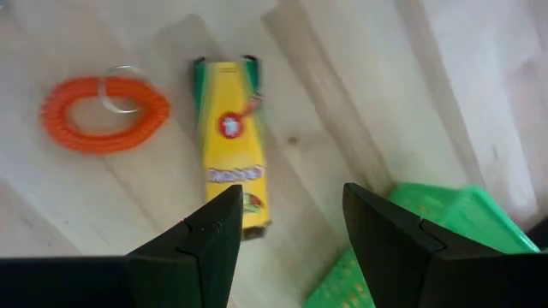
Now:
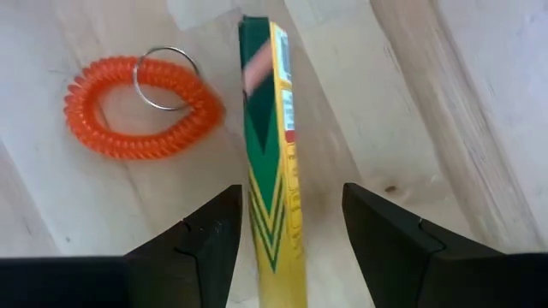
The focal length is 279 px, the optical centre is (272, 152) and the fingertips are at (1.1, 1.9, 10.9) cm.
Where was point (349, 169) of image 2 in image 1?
[266, 131]
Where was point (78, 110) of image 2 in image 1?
[55, 123]
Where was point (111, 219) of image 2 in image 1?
[97, 199]
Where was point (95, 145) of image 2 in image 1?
[76, 147]
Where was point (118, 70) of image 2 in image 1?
[85, 88]
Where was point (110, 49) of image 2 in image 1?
[72, 70]
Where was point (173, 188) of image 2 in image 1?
[144, 169]
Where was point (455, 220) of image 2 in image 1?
[335, 156]
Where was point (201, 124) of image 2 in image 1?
[158, 119]
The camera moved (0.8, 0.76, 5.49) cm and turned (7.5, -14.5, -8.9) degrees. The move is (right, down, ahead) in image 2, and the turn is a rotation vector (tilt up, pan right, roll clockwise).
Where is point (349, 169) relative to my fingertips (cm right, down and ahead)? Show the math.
In image 1: (266, 131)
Lens distortion: small, but the shift is too small to rely on once the turn is undone
Depth by eye ≈ 11.8 cm
Right of the camera = (x - centre x) · depth / focal length = (349 - 272) · 11.8 / 279 = 3.3 cm
Down from the camera = (y - centre y) · depth / focal length = (169 - 152) · 11.8 / 279 = 0.7 cm
From the fingertips = (right, down, depth) - fingertips = (3.3, 0.7, 11.8) - (1.1, 1.9, 10.9) = (2.2, -1.2, 0.9) cm
Between the fingers? maybe
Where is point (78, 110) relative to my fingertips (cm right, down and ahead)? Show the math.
In image 1: (55, 123)
Lens distortion: small
Without the rotation = (55, 123) rotated by (-7.5, 14.5, 8.9) degrees = (156, 138)
Parallax in x = 156 - 78 = 78 px
Pixels from centre = 156 - 272 = -116 px
Depth = (focal length · move right - pixels from centre · move ahead) / parallax = (279 · 0.8 - (-116) · 5.49) / 78 = (223.2 - (-636.84)) / 78 = 860.04 / 78 = 11.0 cm
Right of the camera ≈ -7.8 cm
Down from the camera ≈ -1.7 cm
From the fingertips = (right, down, depth) - fingertips = (-7.8, -1.7, 11.0) - (1.1, 1.9, 10.9) = (-8.9, -3.6, 0.1) cm
Between the fingers? no
